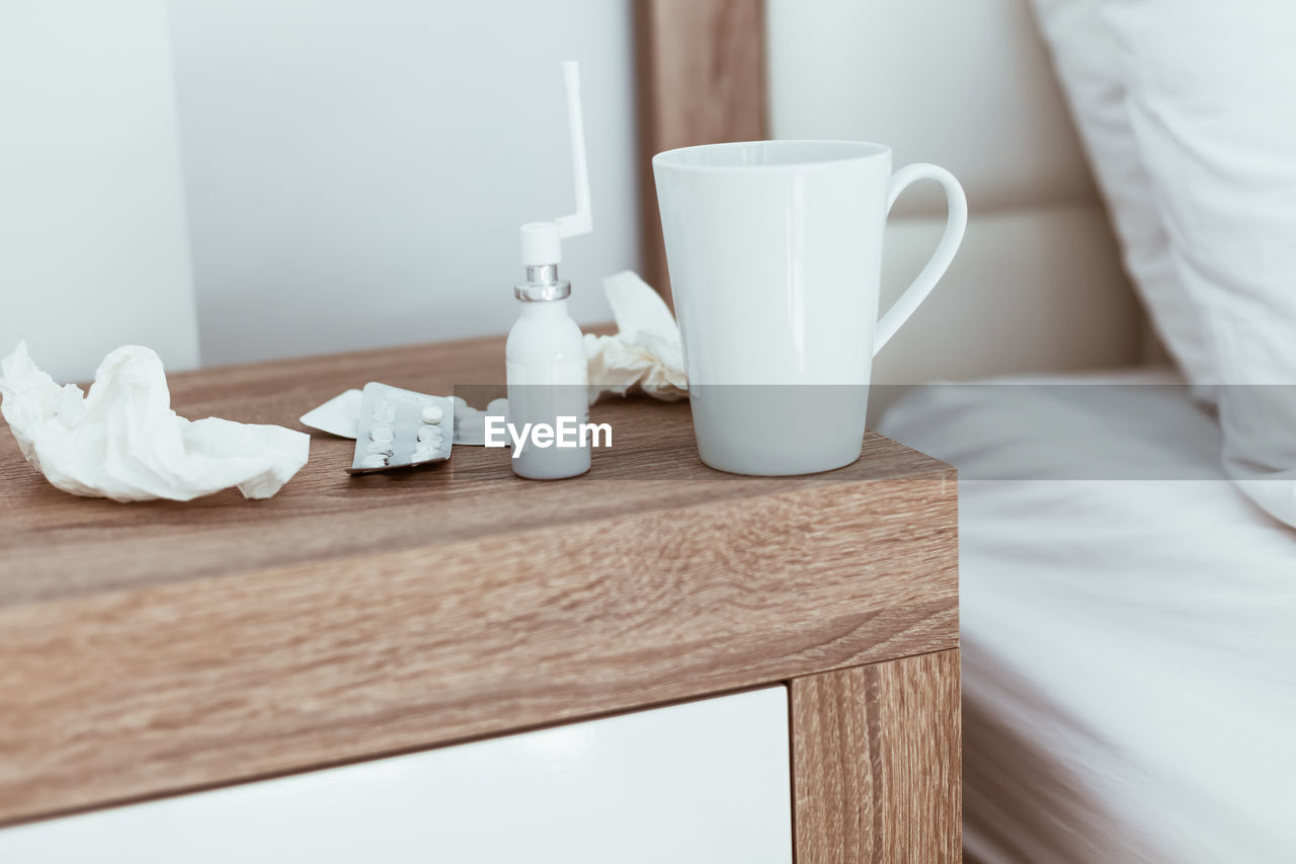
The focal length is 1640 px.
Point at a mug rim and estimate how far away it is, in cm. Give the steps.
Pixel: (792, 143)
Endpoints: (652, 158), (891, 151)
Size in the image = √((891 - 652)² + (158 - 151)²) = 239 px
True size ≈ 7.8 cm
Distance from the camera = focal length × true size / size in the image = 1640 × 7.8 / 239 = 53.5 cm
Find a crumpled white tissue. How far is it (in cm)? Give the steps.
Pixel: (637, 344)
Endpoints: (626, 270), (644, 392)
Size in the image = √((644 - 626)² + (392 - 270)²) = 123 px
True size ≈ 4.8 cm
Distance from the camera = focal length × true size / size in the image = 1640 × 4.8 / 123 = 64.0 cm
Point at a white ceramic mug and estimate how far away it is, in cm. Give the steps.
Pixel: (787, 292)
Endpoints: (768, 474), (800, 142)
Size in the image = √((800 - 768)² + (474 - 142)²) = 334 px
True size ≈ 10.6 cm
Distance from the camera = focal length × true size / size in the image = 1640 × 10.6 / 334 = 52.0 cm
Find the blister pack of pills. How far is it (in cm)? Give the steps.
Pixel: (401, 428)
Endpoints: (355, 440), (454, 416)
Size in the image = √((454 - 355)² + (440 - 416)²) = 102 px
True size ≈ 3.6 cm
Distance from the camera = focal length × true size / size in the image = 1640 × 3.6 / 102 = 57.9 cm
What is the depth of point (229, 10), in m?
0.79
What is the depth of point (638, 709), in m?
0.52
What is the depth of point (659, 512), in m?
0.50
